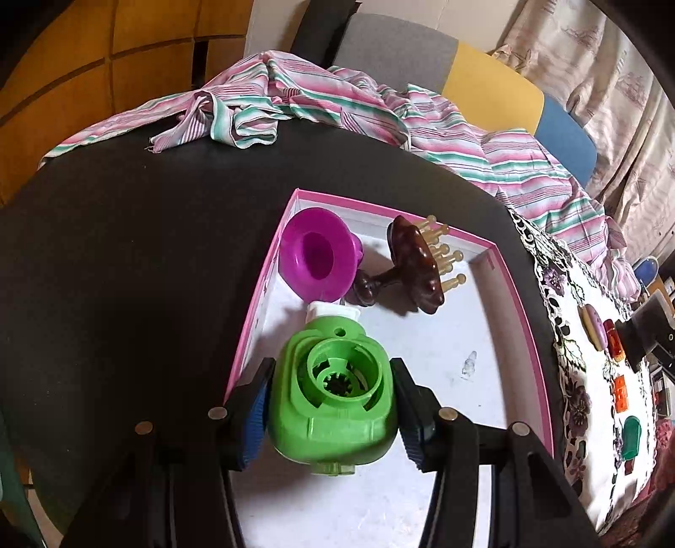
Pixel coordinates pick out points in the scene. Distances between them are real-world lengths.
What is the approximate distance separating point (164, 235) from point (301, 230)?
116 millimetres

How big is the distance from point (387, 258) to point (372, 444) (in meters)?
0.150

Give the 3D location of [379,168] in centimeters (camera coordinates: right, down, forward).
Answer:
(6.1, -16.1, 29.9)

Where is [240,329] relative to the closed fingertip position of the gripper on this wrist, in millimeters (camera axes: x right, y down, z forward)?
(-53, -14, 14)

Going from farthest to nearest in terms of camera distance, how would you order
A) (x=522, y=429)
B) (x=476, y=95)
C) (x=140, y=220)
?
1. (x=476, y=95)
2. (x=140, y=220)
3. (x=522, y=429)

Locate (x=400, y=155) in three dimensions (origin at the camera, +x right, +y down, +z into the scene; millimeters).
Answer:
(106, -216, 349)

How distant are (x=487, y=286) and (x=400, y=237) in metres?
0.122

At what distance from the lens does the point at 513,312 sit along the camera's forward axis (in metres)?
0.173

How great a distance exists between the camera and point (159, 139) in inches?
9.43

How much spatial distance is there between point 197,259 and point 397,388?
15.4cm

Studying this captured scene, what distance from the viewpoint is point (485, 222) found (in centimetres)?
29.1

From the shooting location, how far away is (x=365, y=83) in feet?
1.940

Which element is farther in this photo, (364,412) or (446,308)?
(446,308)

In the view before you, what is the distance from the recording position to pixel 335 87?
396mm

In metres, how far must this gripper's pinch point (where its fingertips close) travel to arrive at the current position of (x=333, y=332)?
0.032

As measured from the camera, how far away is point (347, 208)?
19.6 centimetres

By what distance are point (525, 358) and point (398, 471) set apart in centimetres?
12.3

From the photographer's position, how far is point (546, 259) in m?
0.292

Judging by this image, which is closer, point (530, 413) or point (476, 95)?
point (530, 413)

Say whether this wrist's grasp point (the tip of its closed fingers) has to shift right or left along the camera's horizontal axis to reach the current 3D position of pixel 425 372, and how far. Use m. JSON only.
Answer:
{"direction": "right", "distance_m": 0.060}

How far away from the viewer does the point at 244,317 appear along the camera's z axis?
15.0 cm

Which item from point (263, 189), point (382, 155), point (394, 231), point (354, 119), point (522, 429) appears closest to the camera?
point (522, 429)

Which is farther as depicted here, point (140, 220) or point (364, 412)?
point (140, 220)

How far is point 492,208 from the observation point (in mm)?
329

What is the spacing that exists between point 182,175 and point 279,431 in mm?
261

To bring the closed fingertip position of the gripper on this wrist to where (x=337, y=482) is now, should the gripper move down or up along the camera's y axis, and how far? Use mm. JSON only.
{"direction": "down", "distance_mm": 59}

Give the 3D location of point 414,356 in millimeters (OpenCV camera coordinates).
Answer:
(53, 39, 157)
